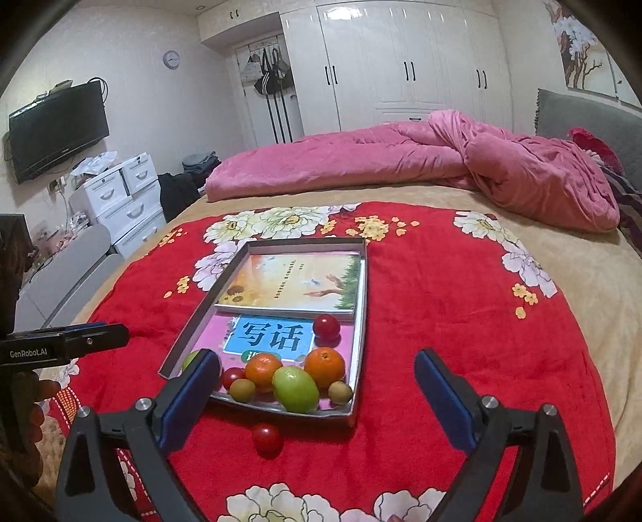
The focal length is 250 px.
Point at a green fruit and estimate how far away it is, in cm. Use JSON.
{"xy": [295, 388], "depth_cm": 20.1}
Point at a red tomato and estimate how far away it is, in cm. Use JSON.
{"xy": [232, 374], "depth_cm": 23.5}
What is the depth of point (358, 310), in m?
0.317
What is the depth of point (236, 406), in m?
0.210
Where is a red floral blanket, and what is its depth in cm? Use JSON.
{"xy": [453, 283], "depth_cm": 31.5}
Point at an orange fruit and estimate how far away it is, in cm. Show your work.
Pixel: (324, 365)
Opposite edges: (312, 350), (337, 380)
Apparent span = √((337 − 312)² + (380 − 350)²) = 39 px
Actual span ≈ 3.8 cm
Depth = focal length × actual span ÷ apparent span = 250 × 3.8 ÷ 39 = 24.4 cm
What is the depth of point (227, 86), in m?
2.352
